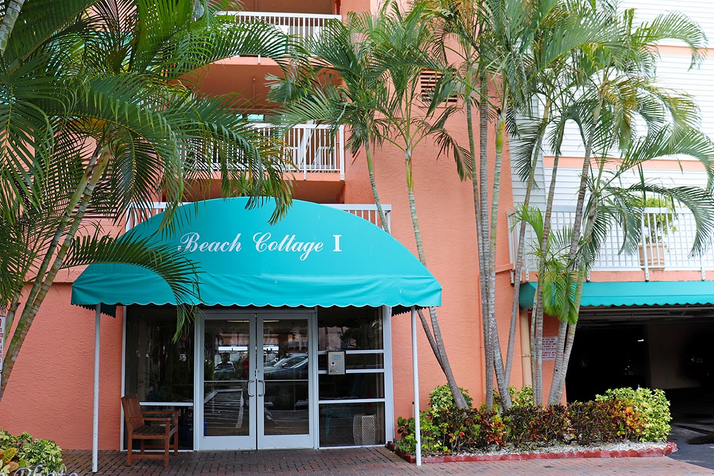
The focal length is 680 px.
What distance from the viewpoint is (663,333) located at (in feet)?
82.7

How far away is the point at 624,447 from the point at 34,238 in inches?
361

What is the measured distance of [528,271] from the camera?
1213 cm

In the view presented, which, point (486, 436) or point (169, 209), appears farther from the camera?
point (486, 436)

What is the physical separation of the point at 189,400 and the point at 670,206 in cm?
912

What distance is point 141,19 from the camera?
658 centimetres

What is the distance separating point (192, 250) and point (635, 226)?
7.20 metres

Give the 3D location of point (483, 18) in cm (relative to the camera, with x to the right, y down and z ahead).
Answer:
(194, -339, 1045)

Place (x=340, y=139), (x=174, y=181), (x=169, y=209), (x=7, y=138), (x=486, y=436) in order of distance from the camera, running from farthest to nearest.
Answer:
1. (x=340, y=139)
2. (x=486, y=436)
3. (x=169, y=209)
4. (x=174, y=181)
5. (x=7, y=138)

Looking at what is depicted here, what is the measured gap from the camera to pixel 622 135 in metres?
10.9

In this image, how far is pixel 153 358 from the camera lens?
11.6 meters

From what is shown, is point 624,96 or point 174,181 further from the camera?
point 624,96

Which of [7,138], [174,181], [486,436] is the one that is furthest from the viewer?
[486,436]

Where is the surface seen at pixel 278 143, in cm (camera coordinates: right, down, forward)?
(-88, -107, 763)

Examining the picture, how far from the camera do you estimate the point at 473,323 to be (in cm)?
1229

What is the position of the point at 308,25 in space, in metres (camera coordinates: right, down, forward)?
(-1.14, -5.02, 15.85)

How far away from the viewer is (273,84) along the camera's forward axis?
11128mm

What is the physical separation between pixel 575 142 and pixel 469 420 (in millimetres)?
6265

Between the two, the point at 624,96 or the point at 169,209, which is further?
the point at 624,96

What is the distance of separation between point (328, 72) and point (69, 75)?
19.8 feet

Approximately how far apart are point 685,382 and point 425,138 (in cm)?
1814

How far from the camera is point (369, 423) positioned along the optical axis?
38.7ft

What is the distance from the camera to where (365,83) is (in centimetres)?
1075
